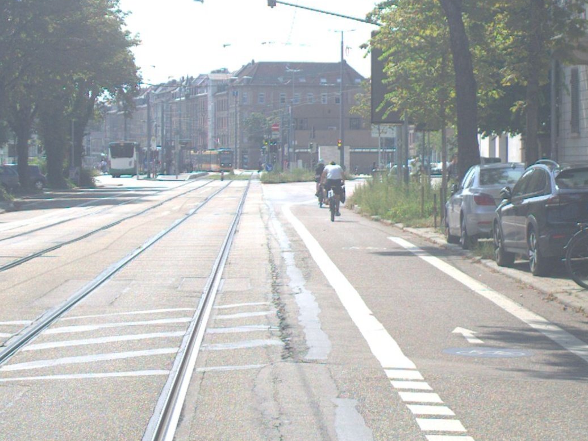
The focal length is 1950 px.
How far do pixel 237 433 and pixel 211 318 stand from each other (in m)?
8.09

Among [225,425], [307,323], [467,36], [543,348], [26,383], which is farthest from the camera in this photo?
[467,36]

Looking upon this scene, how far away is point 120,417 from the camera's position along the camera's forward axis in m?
11.7

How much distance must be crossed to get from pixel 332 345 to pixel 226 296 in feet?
20.3

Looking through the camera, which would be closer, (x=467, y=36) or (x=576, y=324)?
(x=576, y=324)

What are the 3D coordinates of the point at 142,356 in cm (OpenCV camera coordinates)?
(-118, 106, 1522)

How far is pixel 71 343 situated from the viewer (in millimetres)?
16211

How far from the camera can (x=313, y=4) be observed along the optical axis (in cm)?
5811

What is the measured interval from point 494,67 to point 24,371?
33350 mm

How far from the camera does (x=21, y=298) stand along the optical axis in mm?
21210

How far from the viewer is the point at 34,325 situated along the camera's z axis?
18.2 meters

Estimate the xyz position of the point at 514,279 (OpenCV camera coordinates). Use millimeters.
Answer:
(2942, 786, 25949)

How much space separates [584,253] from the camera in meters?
22.2

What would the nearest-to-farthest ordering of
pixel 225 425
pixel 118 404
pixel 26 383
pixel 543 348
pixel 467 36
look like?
1. pixel 225 425
2. pixel 118 404
3. pixel 26 383
4. pixel 543 348
5. pixel 467 36

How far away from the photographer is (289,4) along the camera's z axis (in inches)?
2274

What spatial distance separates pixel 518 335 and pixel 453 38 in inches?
1082

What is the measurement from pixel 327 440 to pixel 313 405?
142 cm

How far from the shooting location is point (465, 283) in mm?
24967

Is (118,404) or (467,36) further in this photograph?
(467,36)

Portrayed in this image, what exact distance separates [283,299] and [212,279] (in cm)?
391

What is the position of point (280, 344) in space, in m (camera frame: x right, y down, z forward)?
(-0.11, 1.03, 16.29)

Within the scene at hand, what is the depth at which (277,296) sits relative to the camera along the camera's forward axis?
2177 centimetres

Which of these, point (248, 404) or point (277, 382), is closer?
point (248, 404)
